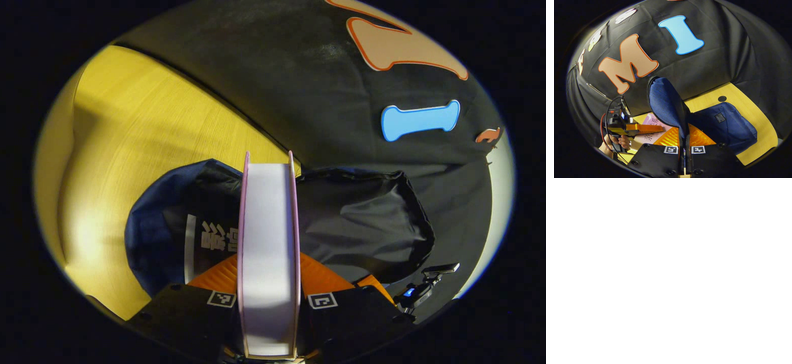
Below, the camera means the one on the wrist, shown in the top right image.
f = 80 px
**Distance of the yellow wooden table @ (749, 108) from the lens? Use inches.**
about 9.3 inches

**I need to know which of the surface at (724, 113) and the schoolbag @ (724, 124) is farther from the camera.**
the surface at (724, 113)

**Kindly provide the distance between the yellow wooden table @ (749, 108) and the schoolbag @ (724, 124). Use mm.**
about 181 millimeters

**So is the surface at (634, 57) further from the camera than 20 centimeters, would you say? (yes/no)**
yes

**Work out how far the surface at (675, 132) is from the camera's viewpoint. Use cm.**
about 10.1 centimeters

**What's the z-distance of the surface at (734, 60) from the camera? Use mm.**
about 367 millimeters

